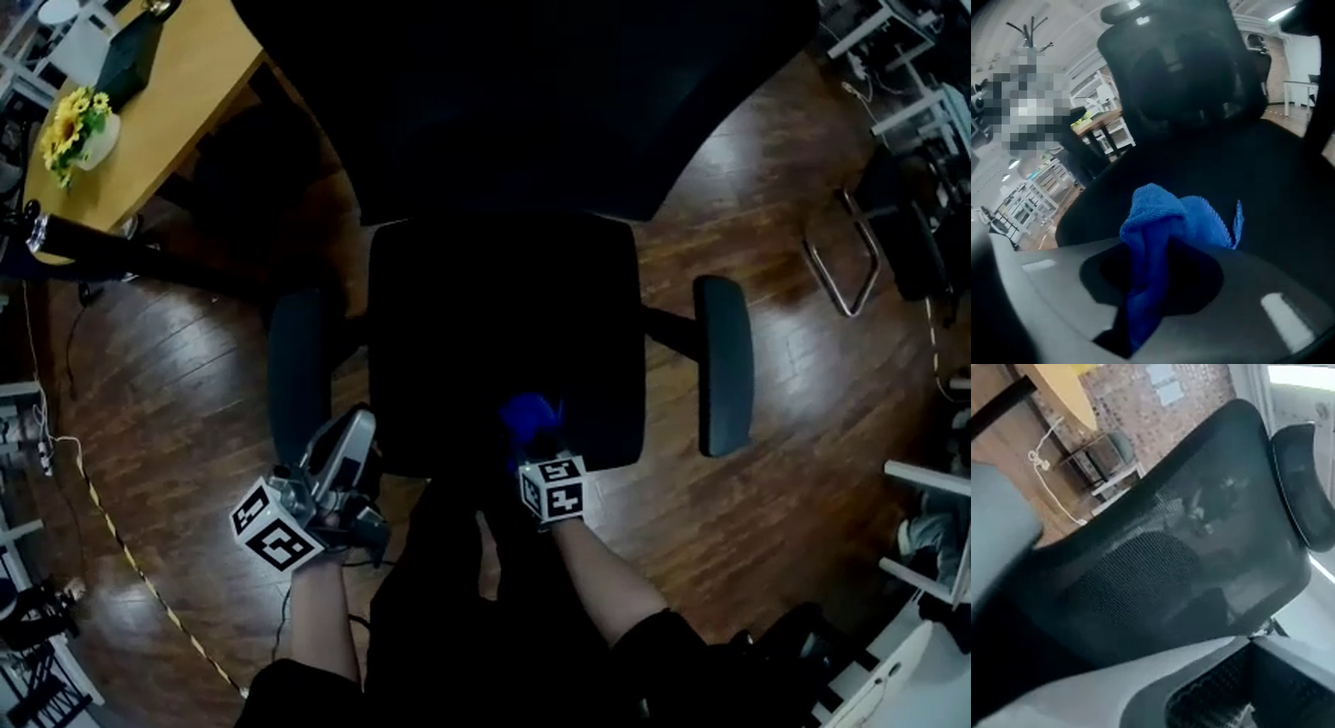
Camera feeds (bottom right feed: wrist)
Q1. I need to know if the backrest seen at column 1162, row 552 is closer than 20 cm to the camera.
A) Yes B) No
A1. B)

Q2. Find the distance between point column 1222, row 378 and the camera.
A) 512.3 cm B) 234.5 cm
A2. B)

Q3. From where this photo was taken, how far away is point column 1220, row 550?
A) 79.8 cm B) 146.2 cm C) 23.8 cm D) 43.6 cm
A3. D)

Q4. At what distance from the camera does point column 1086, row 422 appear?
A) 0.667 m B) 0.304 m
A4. A)

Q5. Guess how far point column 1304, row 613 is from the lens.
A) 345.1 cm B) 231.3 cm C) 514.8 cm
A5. A)

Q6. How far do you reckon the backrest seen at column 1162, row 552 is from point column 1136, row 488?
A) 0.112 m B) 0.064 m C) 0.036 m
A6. A)

